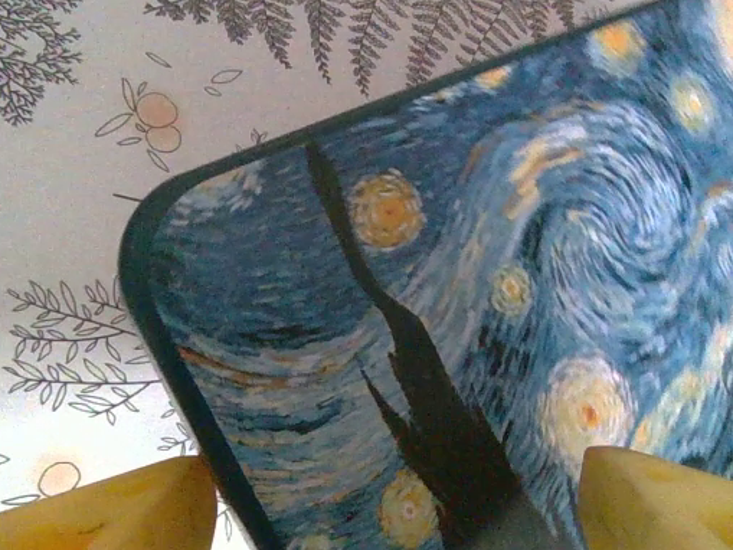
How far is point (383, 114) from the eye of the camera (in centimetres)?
9.2

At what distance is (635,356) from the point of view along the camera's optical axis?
0.110 m

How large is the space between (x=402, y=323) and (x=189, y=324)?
33 millimetres

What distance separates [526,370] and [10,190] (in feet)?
0.408

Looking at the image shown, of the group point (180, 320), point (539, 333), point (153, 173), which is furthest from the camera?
point (153, 173)

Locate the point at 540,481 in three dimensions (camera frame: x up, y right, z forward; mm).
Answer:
(-36, 31, 97)

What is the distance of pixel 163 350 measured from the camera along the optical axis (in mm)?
75

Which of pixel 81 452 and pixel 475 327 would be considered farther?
pixel 81 452

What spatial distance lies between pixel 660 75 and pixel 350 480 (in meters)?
0.107

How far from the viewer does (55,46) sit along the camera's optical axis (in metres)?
0.142

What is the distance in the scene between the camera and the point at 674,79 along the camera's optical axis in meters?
0.123

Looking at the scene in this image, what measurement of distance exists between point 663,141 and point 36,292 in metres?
0.148

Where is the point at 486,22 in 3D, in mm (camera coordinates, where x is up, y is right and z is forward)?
(91, 43, 199)

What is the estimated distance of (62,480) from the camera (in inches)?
5.26

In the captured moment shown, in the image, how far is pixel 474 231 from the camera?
0.097m

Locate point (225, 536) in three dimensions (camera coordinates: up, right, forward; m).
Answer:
(-0.068, -0.037, 0.147)

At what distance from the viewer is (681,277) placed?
0.386 feet

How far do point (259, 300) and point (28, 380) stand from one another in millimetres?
85

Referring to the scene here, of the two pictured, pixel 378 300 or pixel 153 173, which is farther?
pixel 153 173

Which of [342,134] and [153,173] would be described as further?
[153,173]

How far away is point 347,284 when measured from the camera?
87 millimetres

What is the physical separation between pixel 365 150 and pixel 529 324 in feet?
0.139

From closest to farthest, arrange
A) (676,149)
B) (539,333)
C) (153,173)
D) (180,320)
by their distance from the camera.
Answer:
(180,320), (539,333), (676,149), (153,173)
